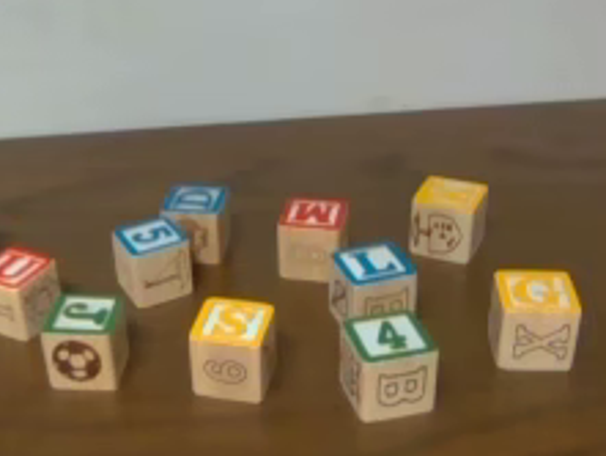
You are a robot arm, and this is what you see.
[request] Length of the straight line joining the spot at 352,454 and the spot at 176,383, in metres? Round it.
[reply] Somewhere around 0.08m.
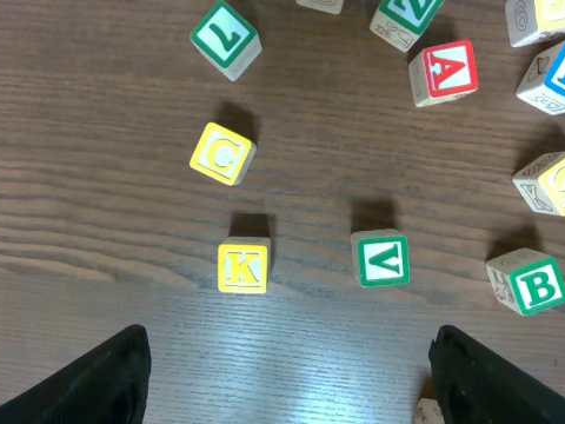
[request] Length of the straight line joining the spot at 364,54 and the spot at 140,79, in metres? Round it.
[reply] Somewhere around 0.15m.
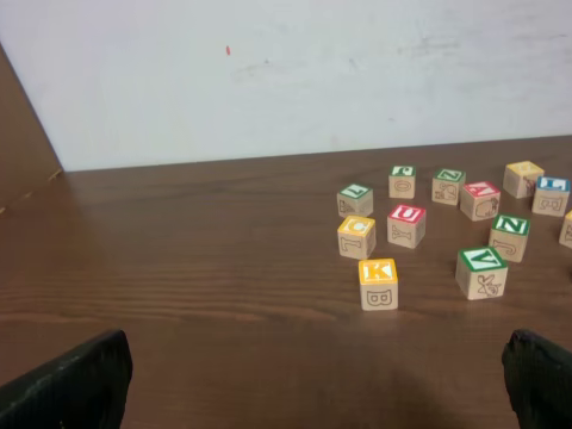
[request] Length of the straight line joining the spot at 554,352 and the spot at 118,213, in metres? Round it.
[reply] Somewhere around 0.55m.
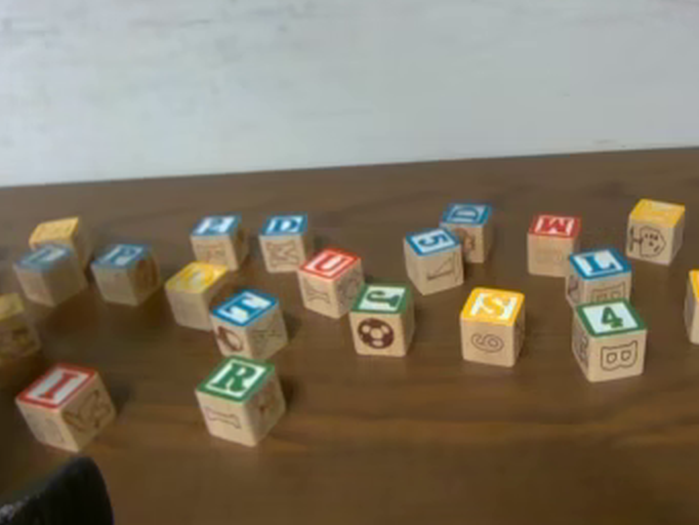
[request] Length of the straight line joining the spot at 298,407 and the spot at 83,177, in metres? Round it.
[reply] Somewhere around 0.44m.
